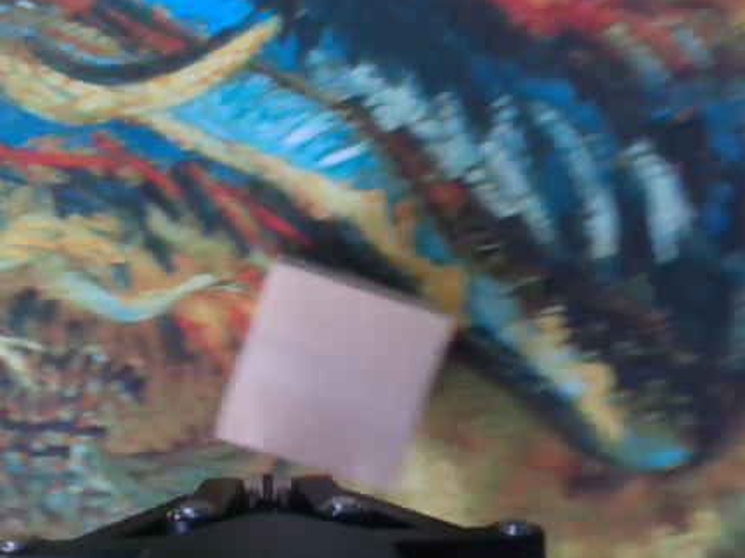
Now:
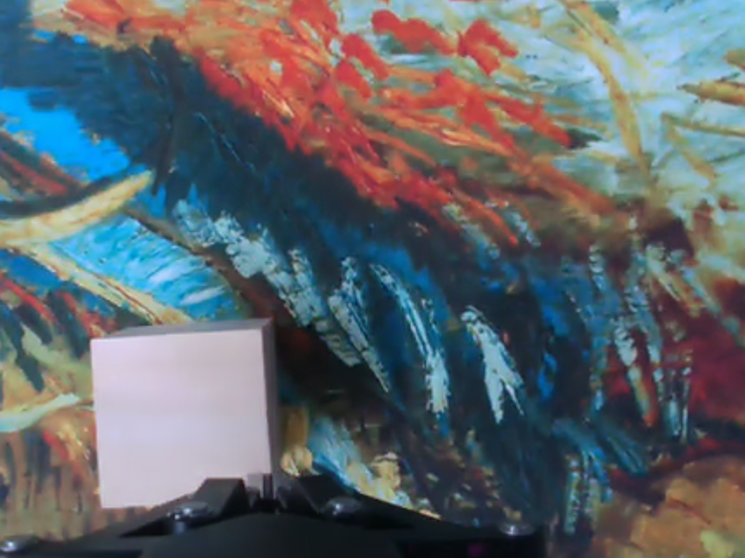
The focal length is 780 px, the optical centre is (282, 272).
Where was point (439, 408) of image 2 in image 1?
[606, 252]
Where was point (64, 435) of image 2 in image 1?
[201, 319]
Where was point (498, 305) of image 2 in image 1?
[666, 135]
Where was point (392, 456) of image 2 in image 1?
[557, 309]
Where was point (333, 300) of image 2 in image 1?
[487, 146]
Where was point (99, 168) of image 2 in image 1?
[219, 18]
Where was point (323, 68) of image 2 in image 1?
out of view
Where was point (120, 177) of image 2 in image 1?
[243, 27]
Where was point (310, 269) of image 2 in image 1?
[462, 113]
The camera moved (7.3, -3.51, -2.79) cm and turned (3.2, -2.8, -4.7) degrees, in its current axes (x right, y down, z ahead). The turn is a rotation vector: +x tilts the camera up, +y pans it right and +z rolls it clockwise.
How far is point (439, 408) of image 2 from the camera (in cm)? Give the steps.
Match in image 1: (606, 252)
Lens distortion: small
Corrected for the turn = (606, 252) rotated by (-3.2, 2.8, 4.7) degrees = (651, 324)
Shift in x = 651 - 439 = 212 px
Pixels from centre = 651 - 282 = 369 px
Depth = (focal length · move right - pixels from centre · move ahead) / shift = (780 · 7.3 - 369 · (-2.79)) / 212 = (5694 - (-1029.51)) / 212 = 6723.51 / 212 = 31.7 cm
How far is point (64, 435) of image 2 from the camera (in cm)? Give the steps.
Match in image 1: (201, 319)
Lens distortion: small
Corrected for the turn = (201, 319) rotated by (-3.2, 2.8, 4.7) degrees = (234, 357)
Shift in x = 234 - 64 = 170 px
Pixels from centre = 234 - 282 = -48 px
Depth = (focal length · move right - pixels from centre · move ahead) / shift = (780 · 7.3 - (-48) · (-2.79)) / 170 = (5694 - 133.92) / 170 = 5560.08 / 170 = 32.7 cm
